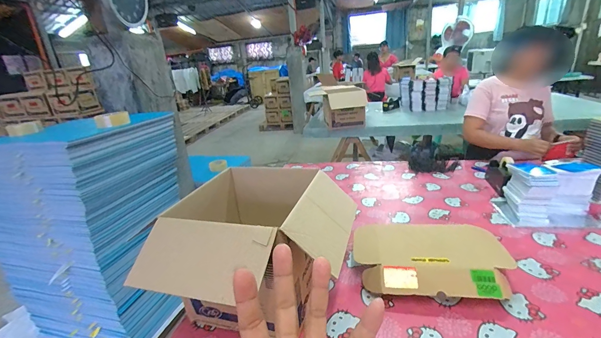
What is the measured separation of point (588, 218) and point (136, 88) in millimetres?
2182

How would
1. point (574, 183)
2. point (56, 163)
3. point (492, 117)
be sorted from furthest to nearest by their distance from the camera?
point (492, 117) > point (56, 163) > point (574, 183)

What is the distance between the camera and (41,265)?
1.463 metres

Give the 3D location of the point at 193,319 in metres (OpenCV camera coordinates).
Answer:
(-0.261, 0.368, 0.724)

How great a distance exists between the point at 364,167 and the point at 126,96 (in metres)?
1.454

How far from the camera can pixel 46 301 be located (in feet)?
5.098

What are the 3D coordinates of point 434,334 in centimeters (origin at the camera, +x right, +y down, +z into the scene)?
(28.9, 35.6, 63.7)

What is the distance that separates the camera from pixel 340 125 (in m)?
2.478

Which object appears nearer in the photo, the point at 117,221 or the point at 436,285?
the point at 436,285

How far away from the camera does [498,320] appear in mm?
659

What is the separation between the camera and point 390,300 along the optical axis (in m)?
0.730

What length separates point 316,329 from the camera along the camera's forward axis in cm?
22.4

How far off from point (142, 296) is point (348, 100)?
1919 millimetres

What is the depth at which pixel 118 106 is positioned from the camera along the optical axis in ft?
5.932

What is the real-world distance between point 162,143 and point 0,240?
920 millimetres

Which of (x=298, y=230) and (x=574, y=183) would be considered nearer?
(x=298, y=230)

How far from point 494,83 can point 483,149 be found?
0.338 meters

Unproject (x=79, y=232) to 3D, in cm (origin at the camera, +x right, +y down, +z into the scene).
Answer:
(-95.4, 27.2, 127.8)

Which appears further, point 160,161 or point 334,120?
point 334,120

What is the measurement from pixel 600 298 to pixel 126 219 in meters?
1.701

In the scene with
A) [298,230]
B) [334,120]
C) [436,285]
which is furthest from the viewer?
[334,120]

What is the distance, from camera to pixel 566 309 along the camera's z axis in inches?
26.24

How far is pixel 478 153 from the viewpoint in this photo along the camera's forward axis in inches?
62.59
